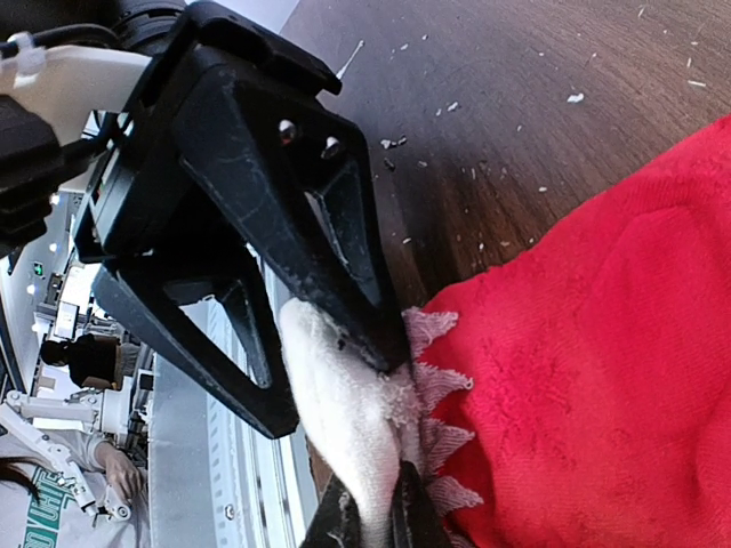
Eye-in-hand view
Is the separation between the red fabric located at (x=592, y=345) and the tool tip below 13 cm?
Yes
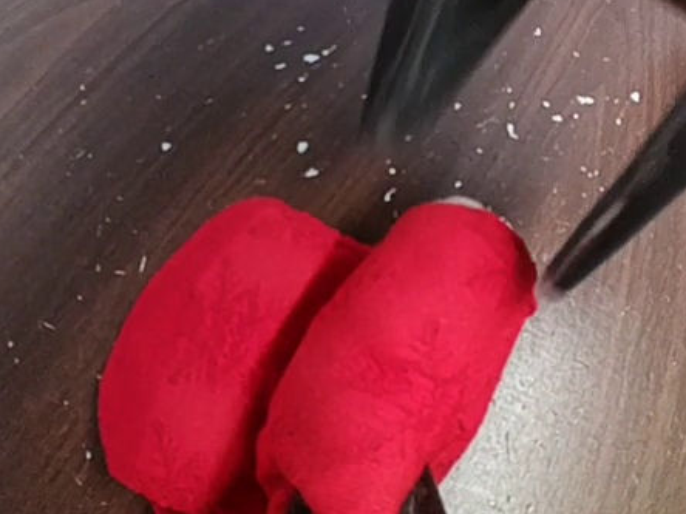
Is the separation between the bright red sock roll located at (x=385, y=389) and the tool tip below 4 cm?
Yes
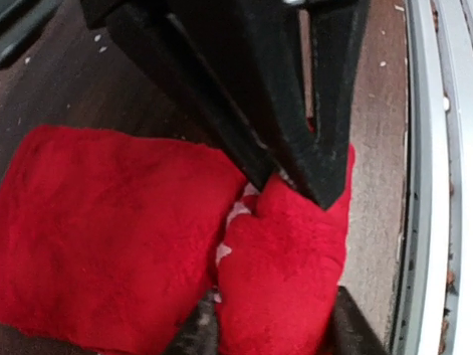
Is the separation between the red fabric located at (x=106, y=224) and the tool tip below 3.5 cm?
No
